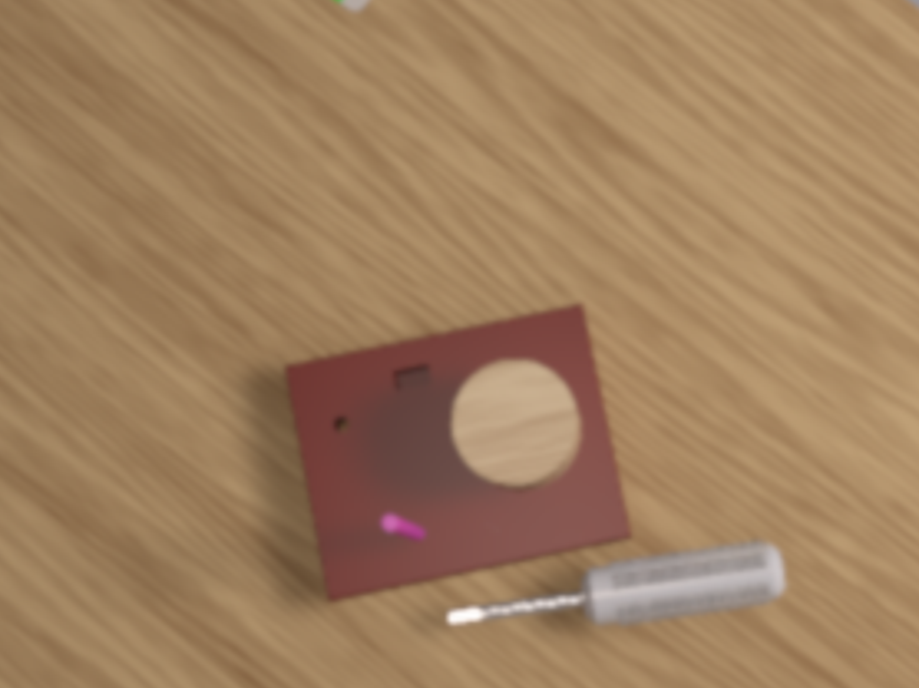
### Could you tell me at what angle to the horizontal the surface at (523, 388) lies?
Approx. 0 degrees.

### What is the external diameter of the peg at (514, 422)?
Approx. 3.8 cm.

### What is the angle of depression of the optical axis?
Approx. 80 degrees.

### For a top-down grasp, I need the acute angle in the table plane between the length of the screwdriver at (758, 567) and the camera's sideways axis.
Approx. 7 degrees.

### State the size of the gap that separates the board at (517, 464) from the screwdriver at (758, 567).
Approx. 0.6 cm.

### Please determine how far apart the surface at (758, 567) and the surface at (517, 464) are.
Approx. 8.3 cm.

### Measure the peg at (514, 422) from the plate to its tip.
Approx. 2.7 cm.

